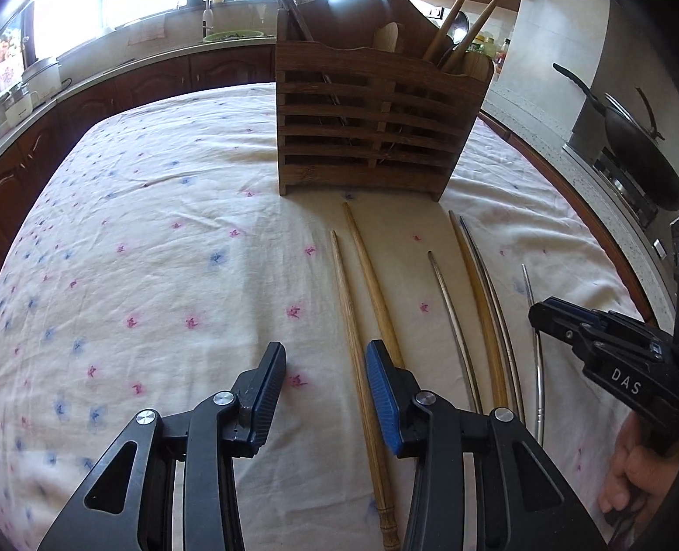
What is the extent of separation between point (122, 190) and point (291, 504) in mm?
269

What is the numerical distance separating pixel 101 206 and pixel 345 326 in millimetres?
232

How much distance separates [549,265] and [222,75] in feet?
4.126

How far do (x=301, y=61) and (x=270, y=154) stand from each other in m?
0.120

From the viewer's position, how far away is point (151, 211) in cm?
16.6

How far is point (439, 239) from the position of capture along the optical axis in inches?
7.58

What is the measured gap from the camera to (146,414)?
2.25 inches

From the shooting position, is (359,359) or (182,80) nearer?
(359,359)

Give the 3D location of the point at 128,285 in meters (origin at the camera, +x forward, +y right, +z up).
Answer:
(0.128, -0.129, -0.006)

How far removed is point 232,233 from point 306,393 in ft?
0.360

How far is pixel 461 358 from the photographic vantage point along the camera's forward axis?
0.449 feet

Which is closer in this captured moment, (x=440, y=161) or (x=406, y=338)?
(x=406, y=338)

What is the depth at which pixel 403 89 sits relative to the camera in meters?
0.141

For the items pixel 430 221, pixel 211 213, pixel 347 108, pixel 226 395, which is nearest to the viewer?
pixel 226 395

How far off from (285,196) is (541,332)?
0.220 metres

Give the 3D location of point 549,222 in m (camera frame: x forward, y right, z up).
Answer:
(0.253, 0.260, 0.066)

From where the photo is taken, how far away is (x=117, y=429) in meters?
0.081

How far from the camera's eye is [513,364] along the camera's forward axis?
0.451ft

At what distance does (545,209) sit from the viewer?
0.887ft

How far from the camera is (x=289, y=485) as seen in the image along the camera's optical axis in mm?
88

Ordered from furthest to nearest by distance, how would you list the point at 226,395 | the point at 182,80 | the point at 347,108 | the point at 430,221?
the point at 182,80 > the point at 430,221 > the point at 347,108 > the point at 226,395

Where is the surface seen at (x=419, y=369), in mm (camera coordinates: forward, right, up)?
(130, 42, -49)

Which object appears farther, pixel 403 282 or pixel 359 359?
pixel 403 282
